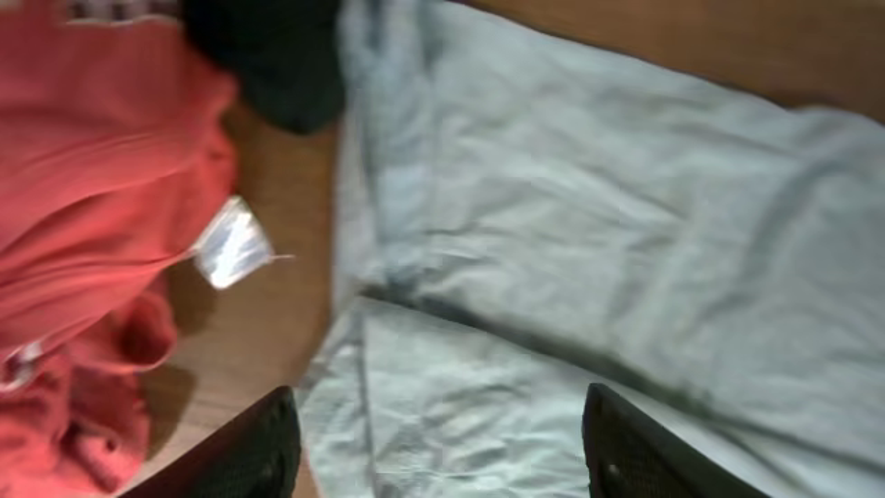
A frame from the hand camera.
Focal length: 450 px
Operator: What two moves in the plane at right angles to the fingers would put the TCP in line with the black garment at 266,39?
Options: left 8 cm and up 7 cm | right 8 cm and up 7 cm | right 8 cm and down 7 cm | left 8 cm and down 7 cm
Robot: left 8 cm and up 7 cm
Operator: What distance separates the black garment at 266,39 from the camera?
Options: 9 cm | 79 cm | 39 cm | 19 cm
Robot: 19 cm
